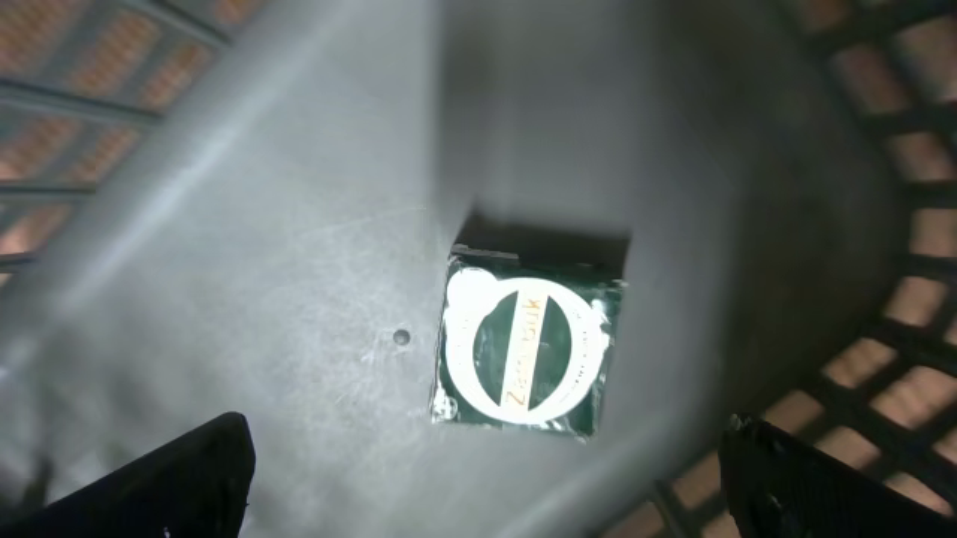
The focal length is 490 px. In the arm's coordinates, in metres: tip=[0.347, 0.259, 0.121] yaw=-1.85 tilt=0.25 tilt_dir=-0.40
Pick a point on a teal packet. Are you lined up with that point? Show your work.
Teal packet: at (530, 314)
Spot straight below the gripper: (473, 321)
Error right in the image ≈ 0.020 m
Error up in the image ≈ 0.003 m
Image right, in the arm's axes = (cos(yaw), sin(yaw)) = (cos(-1.85), sin(-1.85)) = (-0.276, -0.961)
Image up, in the arm's axes = (-sin(yaw), cos(yaw)) = (0.961, -0.276)
Move = error right * image right + error up * image up = 0.020 * (-0.276, -0.961) + 0.003 * (0.961, -0.276) = (-0.003, -0.020) m
New position = tip + move = (0.347, 0.259) + (-0.003, -0.020) = (0.344, 0.239) m
Distance to move = sqrt((-0.003)^2 + (-0.020)^2) = 0.02022 m
Lined up (within 0.02 m)? 0.02022 >= 0.02, so no
